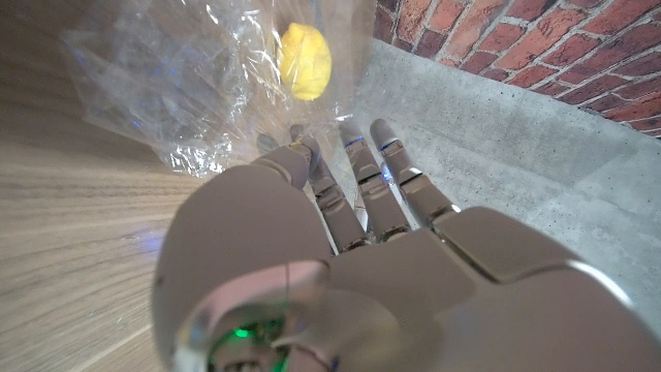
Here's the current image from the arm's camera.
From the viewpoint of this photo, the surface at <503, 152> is seventy-four centimetres away.
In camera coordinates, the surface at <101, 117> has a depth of twelve centimetres.
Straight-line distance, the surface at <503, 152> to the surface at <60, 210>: ninety-six centimetres.
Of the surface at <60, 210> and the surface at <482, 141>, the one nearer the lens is the surface at <60, 210>.
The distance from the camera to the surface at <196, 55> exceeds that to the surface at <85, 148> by four centimetres.
